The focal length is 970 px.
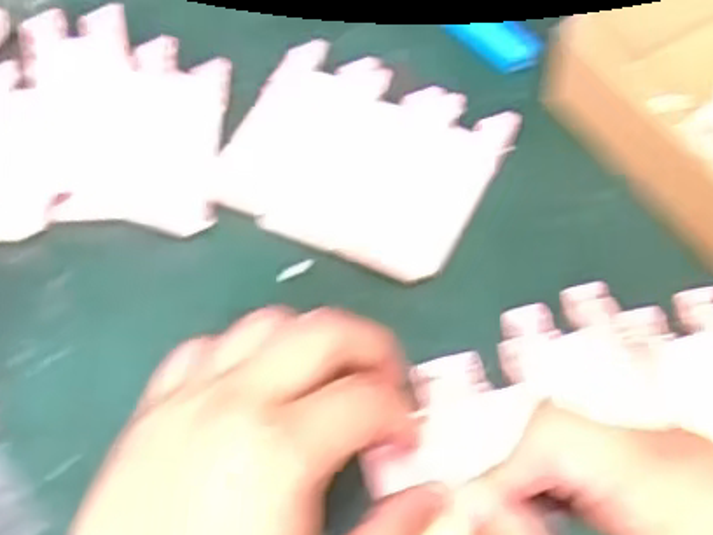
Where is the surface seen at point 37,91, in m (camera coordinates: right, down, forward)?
(-0.156, -0.086, 0.480)

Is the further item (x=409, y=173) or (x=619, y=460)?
(x=409, y=173)

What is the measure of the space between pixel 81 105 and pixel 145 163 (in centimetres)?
4.6

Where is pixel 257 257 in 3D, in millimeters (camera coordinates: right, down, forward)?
(-44, -4, 438)

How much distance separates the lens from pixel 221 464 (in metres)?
0.315

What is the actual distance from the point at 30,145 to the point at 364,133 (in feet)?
0.520

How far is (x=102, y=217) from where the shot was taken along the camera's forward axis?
450mm

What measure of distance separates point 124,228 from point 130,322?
0.049 metres

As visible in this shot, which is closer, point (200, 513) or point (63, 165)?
point (200, 513)

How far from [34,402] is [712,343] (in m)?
0.282

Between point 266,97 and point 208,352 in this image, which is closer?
point 208,352

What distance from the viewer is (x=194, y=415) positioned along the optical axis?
12.85 inches

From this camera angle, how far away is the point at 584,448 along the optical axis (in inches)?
11.50

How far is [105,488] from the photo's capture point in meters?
0.343

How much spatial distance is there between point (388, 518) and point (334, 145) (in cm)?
19.7

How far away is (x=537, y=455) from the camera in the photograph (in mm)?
303

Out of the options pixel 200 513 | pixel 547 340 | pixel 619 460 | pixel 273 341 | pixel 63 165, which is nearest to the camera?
pixel 619 460

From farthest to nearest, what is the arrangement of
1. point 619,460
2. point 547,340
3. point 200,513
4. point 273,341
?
point 547,340
point 273,341
point 200,513
point 619,460

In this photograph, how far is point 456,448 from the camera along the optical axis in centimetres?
37.6

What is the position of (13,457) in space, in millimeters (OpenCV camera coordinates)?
(-136, 75, 390)

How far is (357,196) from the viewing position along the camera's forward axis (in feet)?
1.486

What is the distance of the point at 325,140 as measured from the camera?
47.3 cm
